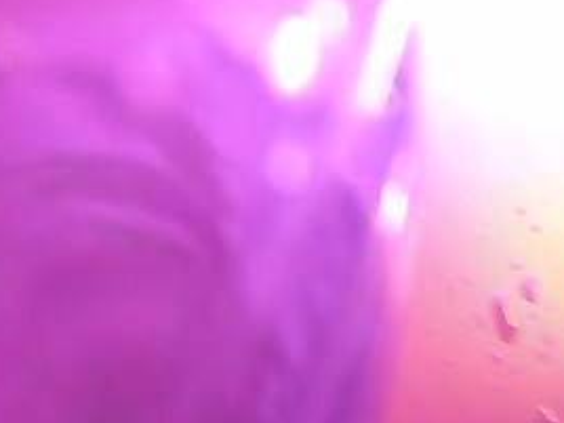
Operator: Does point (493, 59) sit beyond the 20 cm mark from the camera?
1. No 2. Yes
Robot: 2
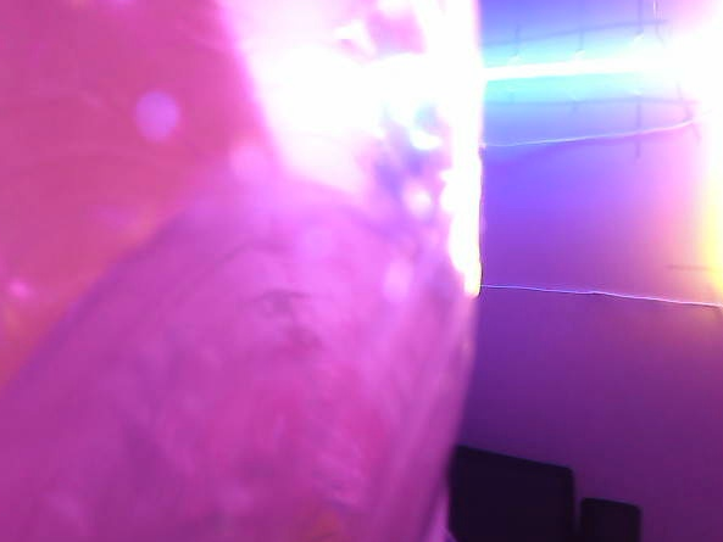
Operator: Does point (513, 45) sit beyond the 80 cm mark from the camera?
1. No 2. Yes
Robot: 2
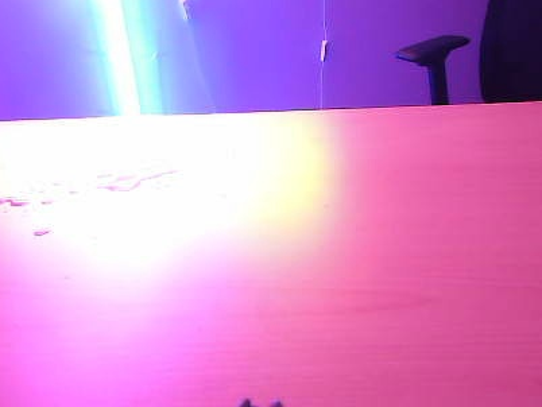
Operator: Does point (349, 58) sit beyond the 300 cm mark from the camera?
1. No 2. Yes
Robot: 1
